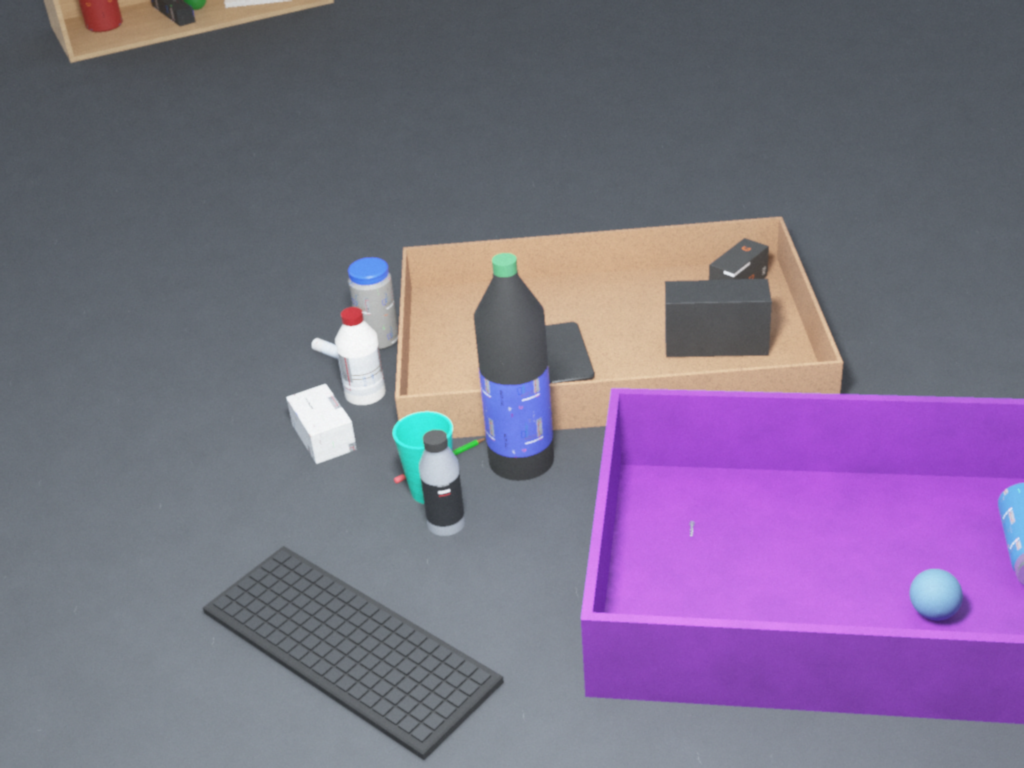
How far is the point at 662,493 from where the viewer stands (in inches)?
66.36

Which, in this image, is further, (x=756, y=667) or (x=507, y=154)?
(x=507, y=154)

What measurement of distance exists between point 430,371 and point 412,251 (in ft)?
0.813

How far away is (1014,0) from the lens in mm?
2930

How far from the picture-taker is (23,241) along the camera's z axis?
2.355m

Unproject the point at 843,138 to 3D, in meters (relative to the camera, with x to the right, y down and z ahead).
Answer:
(0.615, -0.456, 2.452)

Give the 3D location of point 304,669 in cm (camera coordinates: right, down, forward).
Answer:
(-23.2, 31.9, 147.4)

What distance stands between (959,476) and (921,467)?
0.162 feet

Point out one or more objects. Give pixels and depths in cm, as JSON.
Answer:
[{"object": "keyboard", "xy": [355, 650], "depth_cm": 148.7}]

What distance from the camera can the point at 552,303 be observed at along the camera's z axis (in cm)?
206.3

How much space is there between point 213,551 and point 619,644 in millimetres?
569

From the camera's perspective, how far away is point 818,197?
2.279 m

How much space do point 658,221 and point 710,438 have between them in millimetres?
660

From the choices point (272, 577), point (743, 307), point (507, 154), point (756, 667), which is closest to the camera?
point (756, 667)

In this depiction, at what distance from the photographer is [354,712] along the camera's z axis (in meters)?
1.431

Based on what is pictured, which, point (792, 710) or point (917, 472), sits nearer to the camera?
point (792, 710)

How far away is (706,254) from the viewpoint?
211.5 cm

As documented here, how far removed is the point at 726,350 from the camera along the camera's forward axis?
1909mm
